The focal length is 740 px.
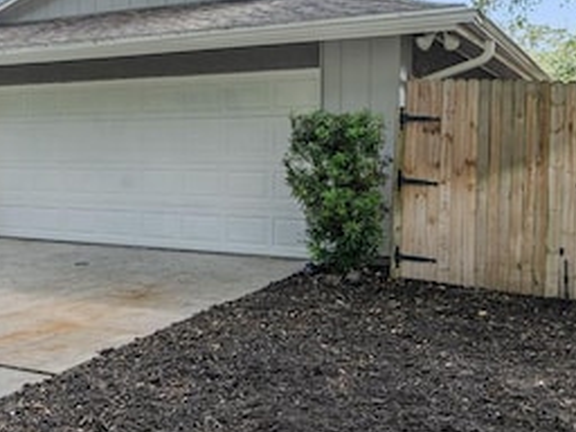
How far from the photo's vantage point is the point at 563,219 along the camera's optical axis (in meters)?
6.56

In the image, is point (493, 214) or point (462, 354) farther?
point (493, 214)

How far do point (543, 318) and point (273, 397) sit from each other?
2.83 m

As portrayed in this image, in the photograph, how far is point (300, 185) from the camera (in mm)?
6939

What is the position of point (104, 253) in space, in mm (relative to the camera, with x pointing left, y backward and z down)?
(2202, -8619, 450)

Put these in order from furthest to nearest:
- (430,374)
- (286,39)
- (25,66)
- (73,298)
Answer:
(25,66)
(286,39)
(73,298)
(430,374)

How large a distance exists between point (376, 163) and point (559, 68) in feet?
71.1

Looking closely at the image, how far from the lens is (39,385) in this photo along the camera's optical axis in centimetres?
383

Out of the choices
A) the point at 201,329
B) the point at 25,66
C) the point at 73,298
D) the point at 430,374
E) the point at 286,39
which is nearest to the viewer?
the point at 430,374

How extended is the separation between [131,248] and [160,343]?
437cm

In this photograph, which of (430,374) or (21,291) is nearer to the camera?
(430,374)

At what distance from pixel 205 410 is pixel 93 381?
756 millimetres

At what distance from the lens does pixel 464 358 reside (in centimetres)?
469

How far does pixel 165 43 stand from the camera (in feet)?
25.2

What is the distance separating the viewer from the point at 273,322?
5311mm

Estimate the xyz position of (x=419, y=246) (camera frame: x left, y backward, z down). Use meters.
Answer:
(-1.12, -7.04, 0.26)

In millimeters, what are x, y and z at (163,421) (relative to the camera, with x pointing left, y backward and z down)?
(578, -3362, 941)

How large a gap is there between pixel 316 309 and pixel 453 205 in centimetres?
181

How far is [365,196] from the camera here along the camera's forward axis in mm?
6841

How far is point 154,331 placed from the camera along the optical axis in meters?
5.10

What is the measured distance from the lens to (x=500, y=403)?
3882mm

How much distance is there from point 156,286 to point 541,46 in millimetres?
21950

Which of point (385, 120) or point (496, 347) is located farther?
point (385, 120)
